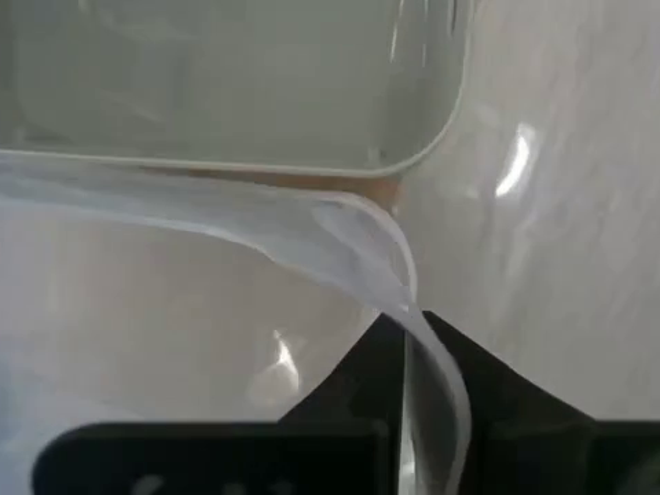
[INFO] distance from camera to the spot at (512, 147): 0.246 meters
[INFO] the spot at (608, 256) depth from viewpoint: 0.247 meters
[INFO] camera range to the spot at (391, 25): 0.242 meters
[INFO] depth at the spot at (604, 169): 0.239 meters
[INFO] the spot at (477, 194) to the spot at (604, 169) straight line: 0.072 meters
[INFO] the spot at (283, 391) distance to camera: 0.276 meters
